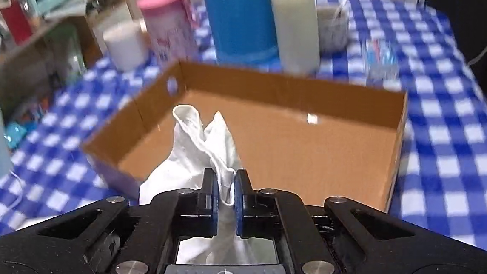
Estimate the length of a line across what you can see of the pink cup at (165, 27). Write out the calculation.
Actual size ≈ 9.5 cm
Endpoints: (148, 33), (195, 18)
Apparent size = √((195 - 148)² + (33 - 18)²) = 49 px
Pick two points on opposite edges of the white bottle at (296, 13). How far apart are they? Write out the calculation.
Actual size ≈ 6.4 cm
Endpoints: (274, 16), (316, 12)
Apparent size = √((316 - 274)² + (16 - 12)²) = 42 px
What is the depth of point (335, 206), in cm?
8.4
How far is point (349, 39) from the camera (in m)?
0.574
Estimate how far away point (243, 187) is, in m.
0.105
